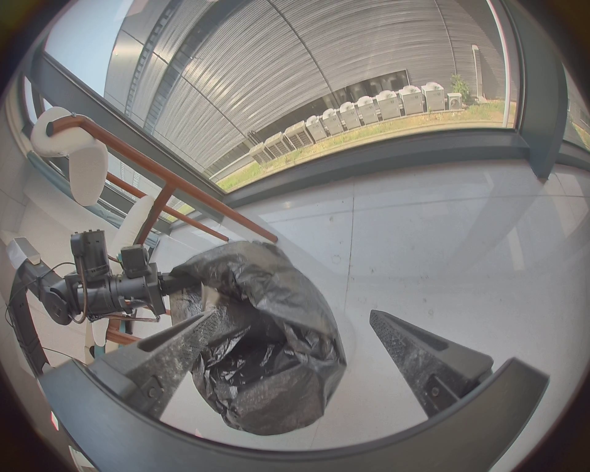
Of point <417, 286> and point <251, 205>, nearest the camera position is point <417, 286>.
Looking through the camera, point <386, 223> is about 39 centimetres away.
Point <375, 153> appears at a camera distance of 44 centimetres.
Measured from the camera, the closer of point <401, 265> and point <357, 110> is point <401, 265>.
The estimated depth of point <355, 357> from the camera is 29 centimetres.
